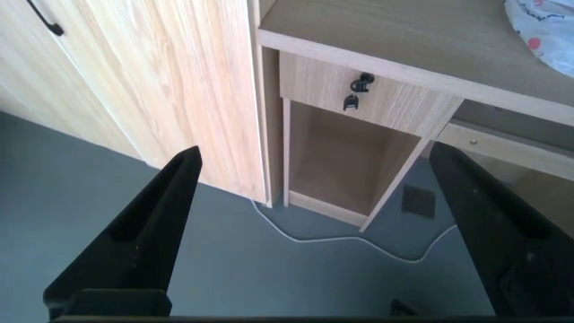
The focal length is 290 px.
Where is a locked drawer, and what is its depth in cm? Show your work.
Pixel: (399, 106)
Edge pixels: (280, 71), (448, 119)
Size in the image = √((448 - 280)² + (119 - 71)²) = 175 px
Real size ≈ 29.2 cm
Depth = focal length · real size / size in the image = 290 · 29.2 / 175 = 48.4 cm
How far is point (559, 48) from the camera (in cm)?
39.4
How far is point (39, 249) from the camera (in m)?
0.957
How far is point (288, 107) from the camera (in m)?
0.590
